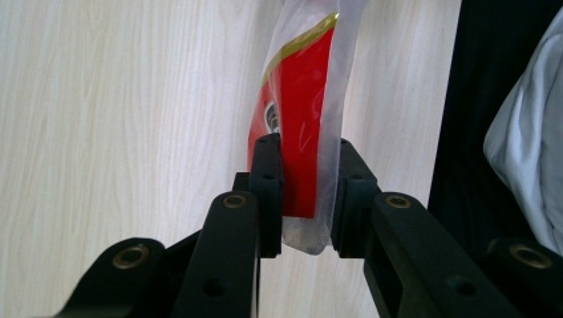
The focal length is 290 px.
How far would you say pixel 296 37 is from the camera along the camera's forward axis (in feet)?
0.263

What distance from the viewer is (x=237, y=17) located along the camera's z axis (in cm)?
33.6

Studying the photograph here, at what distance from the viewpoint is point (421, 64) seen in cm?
30.8

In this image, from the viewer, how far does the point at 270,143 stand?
0.377 ft

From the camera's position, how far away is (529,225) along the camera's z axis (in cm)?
33.0

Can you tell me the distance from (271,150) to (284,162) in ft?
0.049

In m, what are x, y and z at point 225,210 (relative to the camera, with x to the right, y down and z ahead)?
(-0.014, 0.013, 0.074)

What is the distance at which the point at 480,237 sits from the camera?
356 mm

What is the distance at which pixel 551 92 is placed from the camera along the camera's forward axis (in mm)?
306

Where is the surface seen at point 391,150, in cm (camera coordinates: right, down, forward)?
(12.1, -0.9, 31.3)

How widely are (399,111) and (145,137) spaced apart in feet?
0.982

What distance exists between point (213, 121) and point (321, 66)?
27.8 cm

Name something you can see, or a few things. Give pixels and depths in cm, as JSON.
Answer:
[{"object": "bag", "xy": [302, 119], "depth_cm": 8.6}]

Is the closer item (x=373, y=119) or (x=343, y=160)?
(x=343, y=160)

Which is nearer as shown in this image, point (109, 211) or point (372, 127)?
point (372, 127)

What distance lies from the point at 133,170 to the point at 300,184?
1.065 ft

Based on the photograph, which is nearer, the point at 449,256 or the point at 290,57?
the point at 449,256

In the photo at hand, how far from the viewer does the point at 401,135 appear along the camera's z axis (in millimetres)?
312
